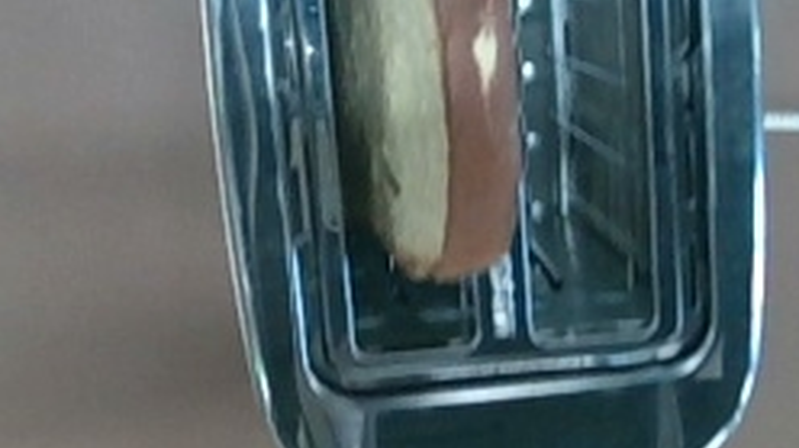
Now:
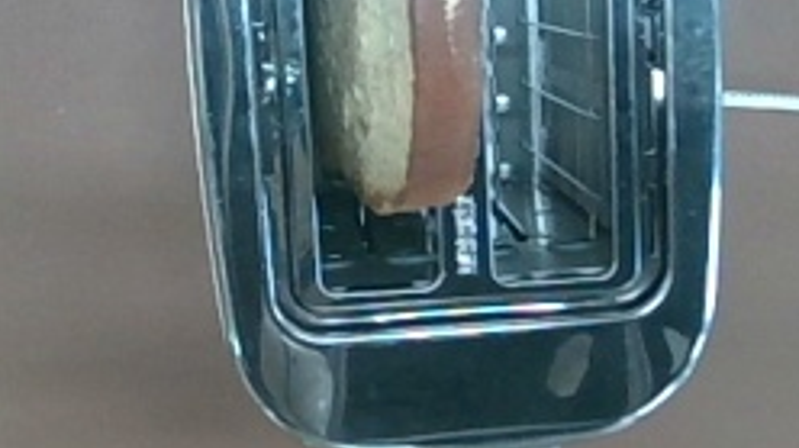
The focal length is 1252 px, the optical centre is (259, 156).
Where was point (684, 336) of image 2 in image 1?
[727, 393]
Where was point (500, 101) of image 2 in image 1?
[531, 139]
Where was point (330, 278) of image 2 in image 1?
[363, 337]
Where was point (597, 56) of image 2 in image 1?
[632, 100]
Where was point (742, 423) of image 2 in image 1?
[781, 447]
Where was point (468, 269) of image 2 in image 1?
[505, 329]
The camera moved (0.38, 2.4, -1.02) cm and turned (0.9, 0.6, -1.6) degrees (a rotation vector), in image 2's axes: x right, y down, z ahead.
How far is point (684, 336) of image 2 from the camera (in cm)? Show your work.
In image 1: (727, 393)
Lens distortion: small
Without the rotation = (727, 393) rotated by (-0.9, -0.6, 1.6) degrees = (707, 425)
Parallax in y = 425 − 336 = 89 px
Pixels from centre = 425 − 156 = 269 px
Depth = (focal length × move down − pixels from centre × move ahead) ÷ parallax = (1252 × 2.4 − 269 × (-1.02)) ÷ 89 = (3004.8 − (-274.38)) ÷ 89 = 3279.18 ÷ 89 = 36.8 cm
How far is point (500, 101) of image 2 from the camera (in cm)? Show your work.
In image 1: (531, 139)
Lens distortion: small
Without the rotation = (531, 139) rotated by (-0.9, -0.6, 1.6) degrees = (517, 166)
Parallax in y = 166 − 101 = 65 px
Pixels from centre = 166 − 156 = 10 px
Depth = (focal length × move down − pixels from centre × move ahead) ÷ parallax = (1252 × 2.4 − 10 × (-1.02)) ÷ 65 = (3004.8 − (-10.2)) ÷ 65 = 3015 ÷ 65 = 46.4 cm
